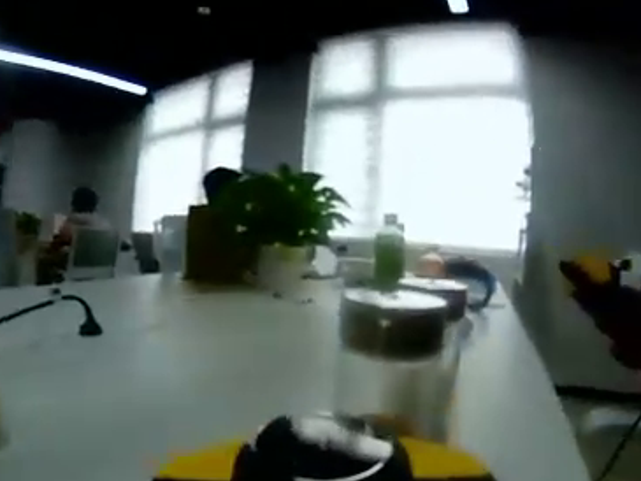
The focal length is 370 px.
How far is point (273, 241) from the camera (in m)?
1.023
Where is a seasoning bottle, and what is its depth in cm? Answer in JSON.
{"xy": [390, 330], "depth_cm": 16.3}
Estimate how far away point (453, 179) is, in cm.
237.7
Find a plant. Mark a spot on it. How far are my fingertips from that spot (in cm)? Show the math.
Where the fingertips would meet: pixel (316, 424), depth ≈ 12.4 cm
Plant: pixel (281, 208), depth ≈ 100.0 cm
Forward = object depth − fingertip depth = 100.0 − 12.4 = 87.6 cm
Right of the fingertips ≈ -11.4 cm
Down from the fingertips ≈ -25.9 cm
Straight-line distance = √(forward² + right² + down²) = √(87.6² + (-11.4)² + (-25.9)²) = 92.1 cm
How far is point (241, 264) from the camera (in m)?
1.102
